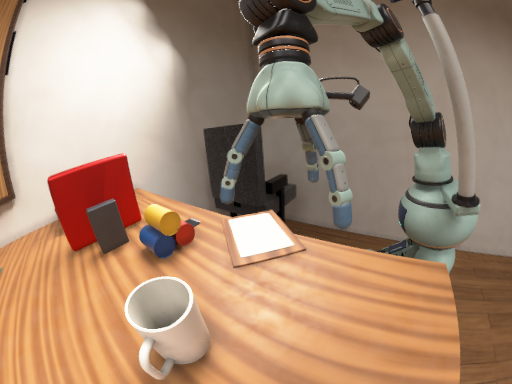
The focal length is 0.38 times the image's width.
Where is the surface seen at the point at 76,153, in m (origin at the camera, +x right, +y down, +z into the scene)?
(-0.921, -0.197, 0.672)

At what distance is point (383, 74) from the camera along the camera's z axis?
109.2 cm

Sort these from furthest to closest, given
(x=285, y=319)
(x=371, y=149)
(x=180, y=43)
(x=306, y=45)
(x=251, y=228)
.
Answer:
(x=371, y=149)
(x=180, y=43)
(x=251, y=228)
(x=285, y=319)
(x=306, y=45)

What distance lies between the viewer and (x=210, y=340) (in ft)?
0.682

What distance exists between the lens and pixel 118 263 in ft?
1.192

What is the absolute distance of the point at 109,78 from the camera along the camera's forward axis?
72.4 centimetres

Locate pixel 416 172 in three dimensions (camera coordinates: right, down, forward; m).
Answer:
(0.542, -0.066, 0.492)

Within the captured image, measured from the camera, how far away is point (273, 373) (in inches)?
6.22

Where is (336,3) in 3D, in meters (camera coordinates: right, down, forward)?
(0.117, -0.275, 0.167)

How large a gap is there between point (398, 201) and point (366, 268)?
4.751ft

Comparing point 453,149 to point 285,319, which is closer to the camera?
point 285,319

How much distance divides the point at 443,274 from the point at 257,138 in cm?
95.9

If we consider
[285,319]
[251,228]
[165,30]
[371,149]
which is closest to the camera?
[285,319]

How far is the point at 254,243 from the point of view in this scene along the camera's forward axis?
424 millimetres

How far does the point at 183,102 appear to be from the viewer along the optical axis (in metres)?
1.182

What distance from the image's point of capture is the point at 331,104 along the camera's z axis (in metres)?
1.441

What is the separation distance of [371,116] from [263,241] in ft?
4.732

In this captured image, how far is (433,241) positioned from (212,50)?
5.975 ft

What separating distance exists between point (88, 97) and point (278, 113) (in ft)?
3.647

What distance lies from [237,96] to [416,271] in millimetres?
1768

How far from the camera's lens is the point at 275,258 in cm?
37.8

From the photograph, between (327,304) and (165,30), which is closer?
(327,304)

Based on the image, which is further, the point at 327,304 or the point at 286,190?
the point at 286,190
